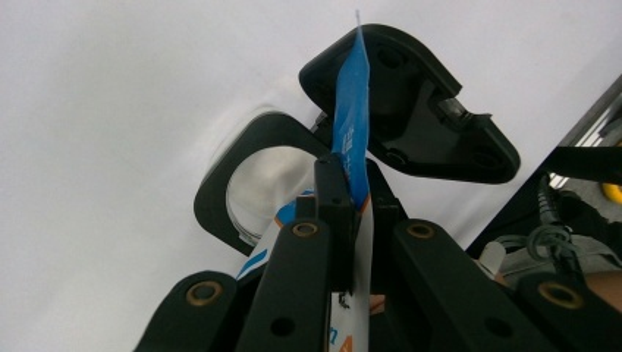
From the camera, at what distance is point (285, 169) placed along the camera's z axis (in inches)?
9.77

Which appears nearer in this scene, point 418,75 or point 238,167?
point 418,75

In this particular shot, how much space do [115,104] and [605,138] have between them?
152.2cm

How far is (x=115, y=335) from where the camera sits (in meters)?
0.256

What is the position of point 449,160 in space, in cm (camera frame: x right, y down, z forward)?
(5.2, -0.6, 12.0)

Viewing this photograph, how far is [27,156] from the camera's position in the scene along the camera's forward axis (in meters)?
0.210

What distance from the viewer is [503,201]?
29.9cm

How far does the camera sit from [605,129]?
113.7cm

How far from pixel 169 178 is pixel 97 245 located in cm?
7.4

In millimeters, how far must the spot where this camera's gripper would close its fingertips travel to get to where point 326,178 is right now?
17

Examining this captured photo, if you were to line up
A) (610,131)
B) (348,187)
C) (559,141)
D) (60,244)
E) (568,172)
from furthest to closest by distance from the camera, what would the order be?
(610,131) > (568,172) > (559,141) > (60,244) > (348,187)

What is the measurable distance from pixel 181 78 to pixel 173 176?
7.0 centimetres

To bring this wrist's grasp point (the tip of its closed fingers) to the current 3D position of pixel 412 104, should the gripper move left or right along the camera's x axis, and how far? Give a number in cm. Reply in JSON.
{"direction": "right", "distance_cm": 2.4}

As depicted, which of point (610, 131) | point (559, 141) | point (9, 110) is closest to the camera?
point (9, 110)

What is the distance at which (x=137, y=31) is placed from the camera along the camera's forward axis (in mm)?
204

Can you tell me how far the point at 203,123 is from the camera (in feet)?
0.745

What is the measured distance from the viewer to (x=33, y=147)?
0.687 ft

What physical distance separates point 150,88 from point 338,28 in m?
0.137

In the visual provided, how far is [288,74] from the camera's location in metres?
0.230

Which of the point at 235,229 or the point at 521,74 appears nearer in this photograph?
the point at 235,229

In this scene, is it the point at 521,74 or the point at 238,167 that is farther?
the point at 521,74

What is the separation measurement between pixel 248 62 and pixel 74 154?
0.135m

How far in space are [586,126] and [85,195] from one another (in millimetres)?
1452

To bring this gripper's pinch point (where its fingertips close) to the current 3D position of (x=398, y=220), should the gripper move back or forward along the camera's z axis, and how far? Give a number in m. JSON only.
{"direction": "back", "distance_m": 0.029}

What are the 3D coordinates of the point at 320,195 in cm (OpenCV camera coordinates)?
(0.3, 0.5, 8.8)

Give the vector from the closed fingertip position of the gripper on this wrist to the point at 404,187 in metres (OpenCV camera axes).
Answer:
(0.070, 0.002, 0.160)

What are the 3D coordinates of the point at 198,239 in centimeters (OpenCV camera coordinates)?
(-8.8, 5.0, 24.9)
